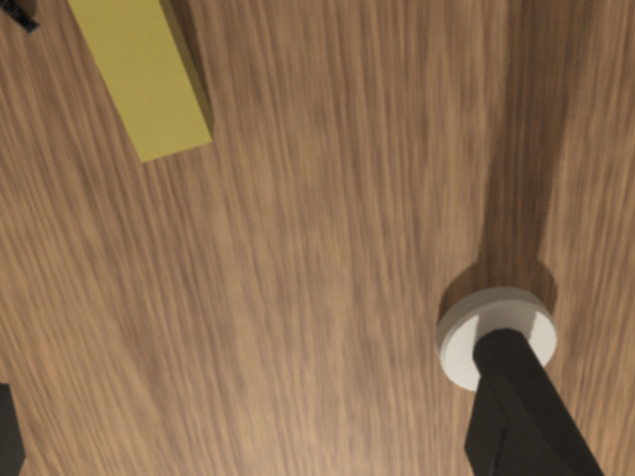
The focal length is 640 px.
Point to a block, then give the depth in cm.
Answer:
(147, 73), 34.3 cm

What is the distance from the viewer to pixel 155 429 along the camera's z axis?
526 millimetres

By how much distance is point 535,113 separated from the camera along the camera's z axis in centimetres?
41.7

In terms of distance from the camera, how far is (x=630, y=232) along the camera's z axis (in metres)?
0.47

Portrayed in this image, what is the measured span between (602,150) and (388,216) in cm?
14.8

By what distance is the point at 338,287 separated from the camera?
1.547ft

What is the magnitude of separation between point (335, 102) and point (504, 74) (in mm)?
106

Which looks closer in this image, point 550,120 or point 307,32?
point 307,32

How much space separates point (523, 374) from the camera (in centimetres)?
43.7

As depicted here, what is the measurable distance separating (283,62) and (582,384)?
1.218 feet

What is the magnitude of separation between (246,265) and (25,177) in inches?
6.13

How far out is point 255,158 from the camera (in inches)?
16.23

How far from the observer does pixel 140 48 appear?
1.101 ft

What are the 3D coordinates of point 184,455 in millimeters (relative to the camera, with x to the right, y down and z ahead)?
(-114, 186, 545)

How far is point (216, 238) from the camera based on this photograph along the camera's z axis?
1.442ft

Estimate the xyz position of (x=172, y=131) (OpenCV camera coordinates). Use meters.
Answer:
(-0.082, -0.060, 0.361)
